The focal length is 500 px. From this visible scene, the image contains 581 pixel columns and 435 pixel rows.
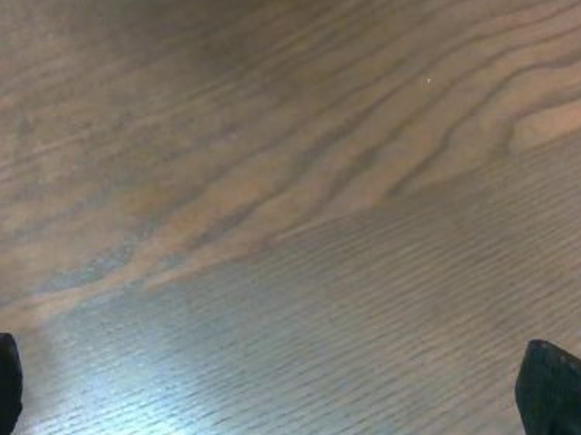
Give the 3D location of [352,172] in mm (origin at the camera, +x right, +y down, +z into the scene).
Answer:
(34, -25, 281)

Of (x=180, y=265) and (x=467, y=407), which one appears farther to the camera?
(x=467, y=407)

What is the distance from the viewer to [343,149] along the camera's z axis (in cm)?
28.0

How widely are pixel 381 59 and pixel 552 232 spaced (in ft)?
0.46

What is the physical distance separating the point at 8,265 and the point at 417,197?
22.4 centimetres

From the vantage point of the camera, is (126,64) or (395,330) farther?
(395,330)

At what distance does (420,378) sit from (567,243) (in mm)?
117

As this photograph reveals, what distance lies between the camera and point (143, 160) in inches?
10.46

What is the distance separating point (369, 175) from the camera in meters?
0.28

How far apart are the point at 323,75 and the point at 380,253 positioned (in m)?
0.10

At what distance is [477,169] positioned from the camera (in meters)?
0.29

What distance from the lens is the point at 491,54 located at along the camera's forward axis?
29.2cm

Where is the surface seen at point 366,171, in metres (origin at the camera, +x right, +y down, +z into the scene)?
(0.042, -0.026, 0.282)

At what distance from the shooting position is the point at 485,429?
11.55 inches

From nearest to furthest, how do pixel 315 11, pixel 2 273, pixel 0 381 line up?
pixel 0 381
pixel 2 273
pixel 315 11

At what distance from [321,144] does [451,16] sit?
0.354ft

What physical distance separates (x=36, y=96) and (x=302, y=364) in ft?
0.67

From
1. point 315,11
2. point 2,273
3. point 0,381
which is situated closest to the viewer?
point 0,381

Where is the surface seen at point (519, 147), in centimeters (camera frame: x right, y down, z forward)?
(13.3, -4.1, 29.5)

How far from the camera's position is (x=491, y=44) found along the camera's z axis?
29.2 centimetres

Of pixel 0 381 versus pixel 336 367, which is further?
pixel 336 367

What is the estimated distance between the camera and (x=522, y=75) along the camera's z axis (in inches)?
11.62

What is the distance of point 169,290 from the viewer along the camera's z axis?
0.27 meters
